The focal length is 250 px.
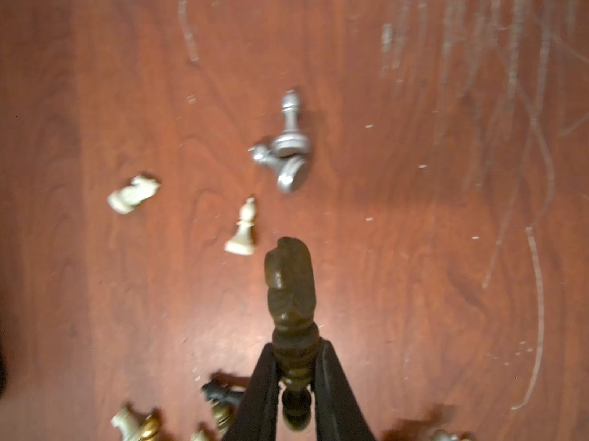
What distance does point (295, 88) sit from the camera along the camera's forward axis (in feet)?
0.556

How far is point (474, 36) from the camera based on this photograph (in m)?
0.148

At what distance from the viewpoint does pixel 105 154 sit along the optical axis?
0.200 m

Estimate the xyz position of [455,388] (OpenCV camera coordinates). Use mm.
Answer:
(112, 108, 170)

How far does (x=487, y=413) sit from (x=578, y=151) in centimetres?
16.8

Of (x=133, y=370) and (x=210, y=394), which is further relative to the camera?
(x=133, y=370)

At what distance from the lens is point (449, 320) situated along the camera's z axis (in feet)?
0.546

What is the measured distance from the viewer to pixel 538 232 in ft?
0.499

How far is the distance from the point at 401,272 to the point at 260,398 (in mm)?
131

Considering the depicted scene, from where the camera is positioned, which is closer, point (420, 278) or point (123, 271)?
point (420, 278)

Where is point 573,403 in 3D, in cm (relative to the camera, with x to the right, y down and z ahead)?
(18.2, 11.1, 15.9)

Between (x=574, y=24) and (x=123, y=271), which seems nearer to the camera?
(x=574, y=24)

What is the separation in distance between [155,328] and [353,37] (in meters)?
0.251

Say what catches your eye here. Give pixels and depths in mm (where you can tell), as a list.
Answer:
- dark brown knight (289, 282)
- white bishop (242, 229): 178 mm
- white knight (133, 192): 195 mm

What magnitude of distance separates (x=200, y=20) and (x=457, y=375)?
294 millimetres

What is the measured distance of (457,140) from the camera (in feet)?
0.508

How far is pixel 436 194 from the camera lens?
16.0cm

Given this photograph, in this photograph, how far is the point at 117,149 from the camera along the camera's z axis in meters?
0.198
